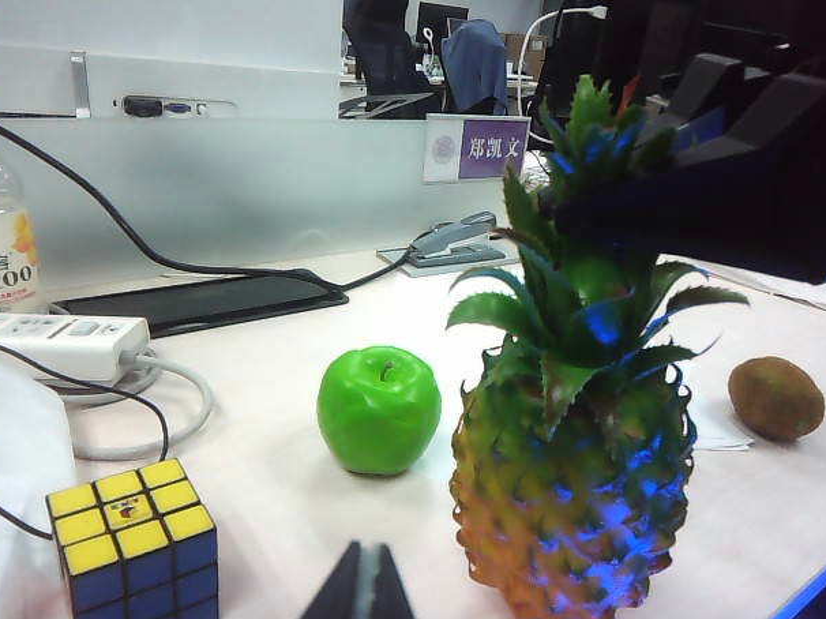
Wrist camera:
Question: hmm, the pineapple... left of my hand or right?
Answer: right

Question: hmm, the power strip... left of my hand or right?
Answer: left

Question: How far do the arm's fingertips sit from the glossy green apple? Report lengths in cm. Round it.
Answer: about 27 cm

